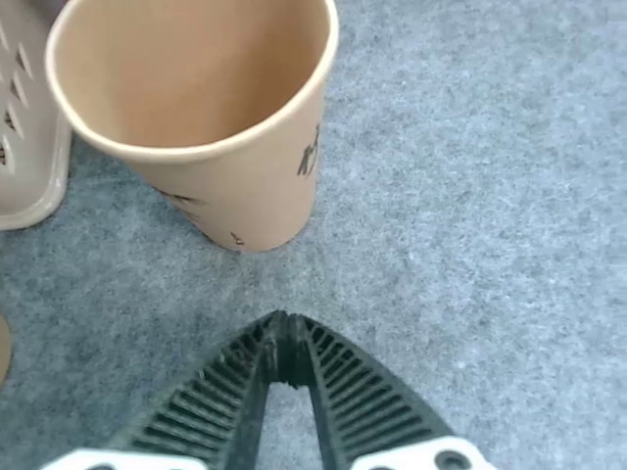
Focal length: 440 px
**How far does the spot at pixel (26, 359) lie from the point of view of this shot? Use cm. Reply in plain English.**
17.1 cm, roughly.

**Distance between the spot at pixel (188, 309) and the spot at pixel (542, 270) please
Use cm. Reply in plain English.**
About 13.8 cm, straight-line.

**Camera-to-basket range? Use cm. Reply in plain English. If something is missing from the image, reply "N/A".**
Its depth is about 18.2 cm.

